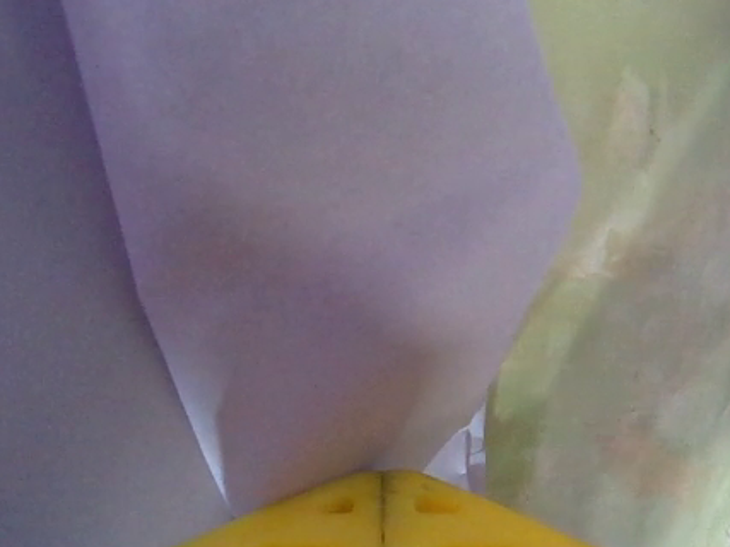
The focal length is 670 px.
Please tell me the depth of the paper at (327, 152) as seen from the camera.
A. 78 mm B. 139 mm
A. 78 mm
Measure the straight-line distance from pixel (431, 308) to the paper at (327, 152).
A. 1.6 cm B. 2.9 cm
B. 2.9 cm
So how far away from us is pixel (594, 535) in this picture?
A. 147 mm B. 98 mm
A. 147 mm
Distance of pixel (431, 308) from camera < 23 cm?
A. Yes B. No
A. Yes
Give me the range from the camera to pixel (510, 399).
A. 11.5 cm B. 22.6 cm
A. 11.5 cm
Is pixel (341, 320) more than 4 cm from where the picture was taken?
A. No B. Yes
B. Yes
